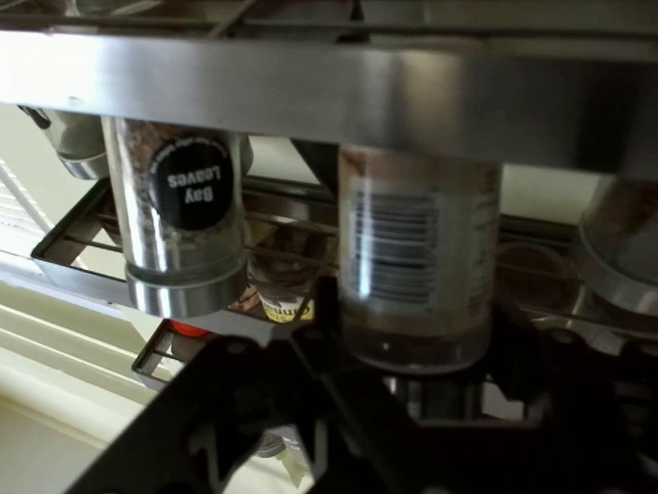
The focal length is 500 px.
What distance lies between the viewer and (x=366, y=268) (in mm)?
126

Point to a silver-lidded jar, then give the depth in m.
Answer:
(656,241), 0.145 m

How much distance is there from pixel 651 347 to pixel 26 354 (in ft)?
3.156

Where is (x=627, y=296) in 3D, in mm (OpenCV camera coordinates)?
(93, 16, 161)

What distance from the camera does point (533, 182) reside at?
0.708 ft

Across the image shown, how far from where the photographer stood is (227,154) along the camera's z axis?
15.3 centimetres

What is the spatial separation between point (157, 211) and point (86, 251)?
15.4cm

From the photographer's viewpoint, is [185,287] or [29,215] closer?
[185,287]

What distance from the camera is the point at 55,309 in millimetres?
865

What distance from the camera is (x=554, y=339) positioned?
123 mm

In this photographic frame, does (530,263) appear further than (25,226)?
No

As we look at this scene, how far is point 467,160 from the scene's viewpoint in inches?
4.33

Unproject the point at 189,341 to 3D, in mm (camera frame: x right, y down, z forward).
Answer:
(-105, 71, 372)

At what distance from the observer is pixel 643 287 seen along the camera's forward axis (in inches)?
6.13

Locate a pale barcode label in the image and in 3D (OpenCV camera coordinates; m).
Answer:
(420, 248), at (0.021, 0.000, 0.119)

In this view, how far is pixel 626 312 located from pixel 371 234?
0.136 meters

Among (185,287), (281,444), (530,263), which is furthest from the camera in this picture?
(281,444)

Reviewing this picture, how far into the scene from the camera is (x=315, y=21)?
0.376ft

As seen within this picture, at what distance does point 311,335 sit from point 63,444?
1.646 meters
